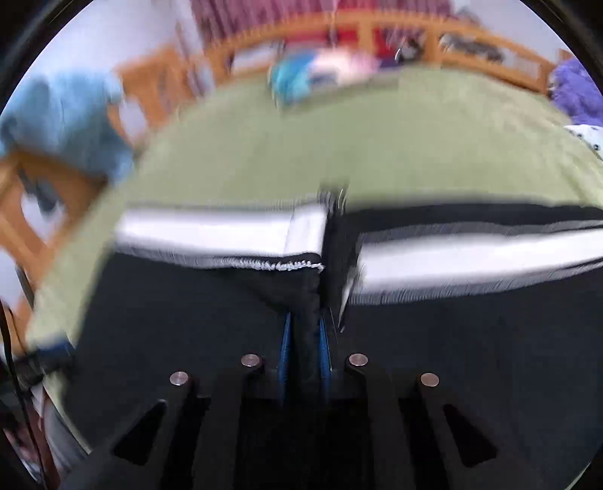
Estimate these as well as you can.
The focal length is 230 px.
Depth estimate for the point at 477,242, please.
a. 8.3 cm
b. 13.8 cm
b. 13.8 cm
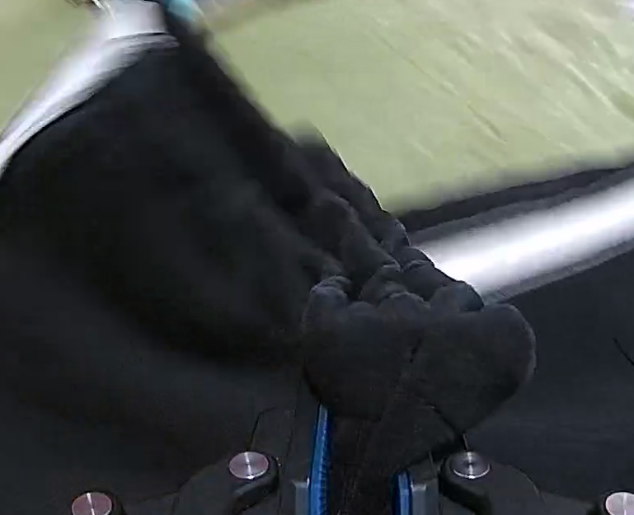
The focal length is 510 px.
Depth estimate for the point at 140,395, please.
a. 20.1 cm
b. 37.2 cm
a. 20.1 cm
